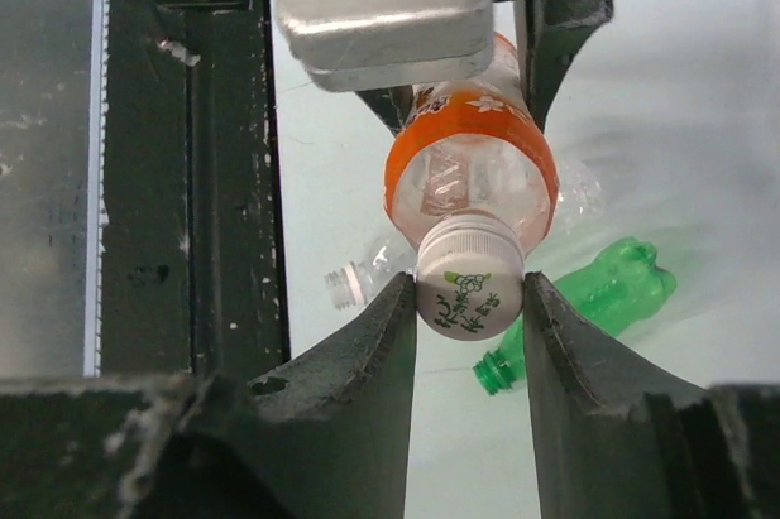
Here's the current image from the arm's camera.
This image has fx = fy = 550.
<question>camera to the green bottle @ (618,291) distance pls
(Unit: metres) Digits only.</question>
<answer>0.390</answer>
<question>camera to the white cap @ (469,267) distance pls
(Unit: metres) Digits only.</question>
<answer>0.136</answer>
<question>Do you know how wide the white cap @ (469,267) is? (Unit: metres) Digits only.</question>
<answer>0.027</answer>
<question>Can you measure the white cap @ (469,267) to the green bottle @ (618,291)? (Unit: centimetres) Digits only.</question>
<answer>27.8</answer>
